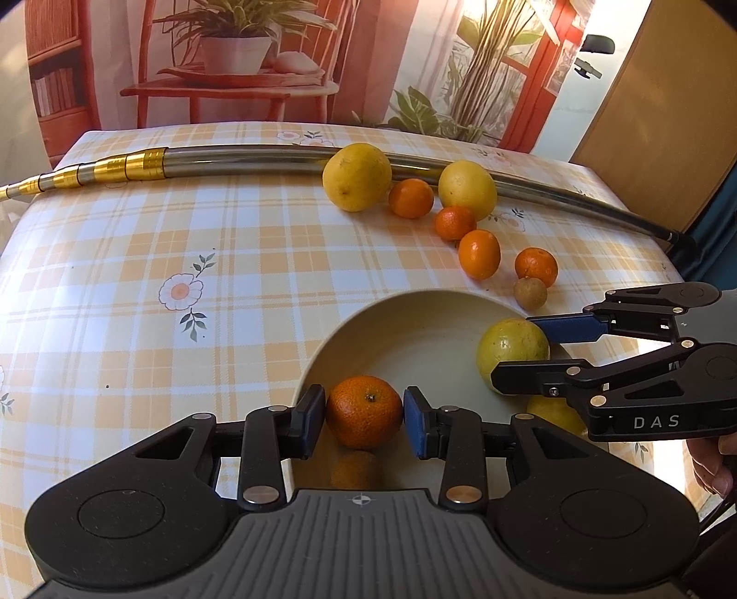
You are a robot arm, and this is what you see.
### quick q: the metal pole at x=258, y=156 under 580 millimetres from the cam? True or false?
True

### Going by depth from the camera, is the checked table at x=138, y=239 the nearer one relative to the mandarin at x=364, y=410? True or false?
False

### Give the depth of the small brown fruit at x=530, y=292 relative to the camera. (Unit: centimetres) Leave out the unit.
24.6

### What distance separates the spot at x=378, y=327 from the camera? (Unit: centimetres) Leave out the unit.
19.5

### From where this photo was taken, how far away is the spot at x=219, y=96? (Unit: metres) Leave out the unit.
0.559

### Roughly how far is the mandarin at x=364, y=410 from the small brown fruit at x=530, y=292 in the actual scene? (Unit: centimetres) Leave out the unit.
17.7

